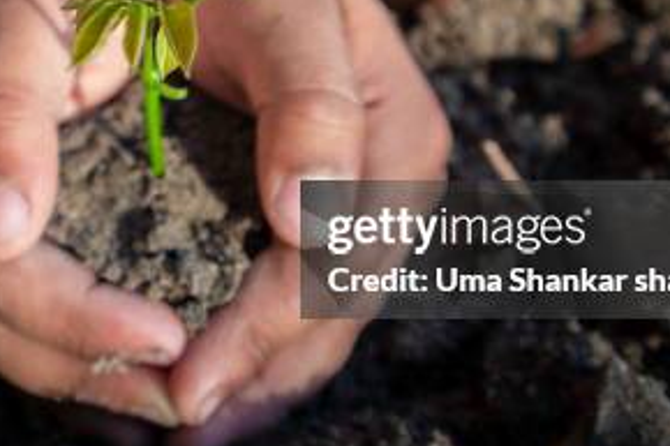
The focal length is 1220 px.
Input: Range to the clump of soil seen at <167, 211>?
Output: approx. 29.8 cm
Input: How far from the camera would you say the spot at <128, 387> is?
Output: approx. 28.6 cm
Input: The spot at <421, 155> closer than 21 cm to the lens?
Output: no
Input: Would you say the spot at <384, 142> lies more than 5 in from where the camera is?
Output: yes
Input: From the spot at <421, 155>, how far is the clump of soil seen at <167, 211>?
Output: approx. 6.5 cm
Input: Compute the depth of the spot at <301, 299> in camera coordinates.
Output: approx. 28.6 cm
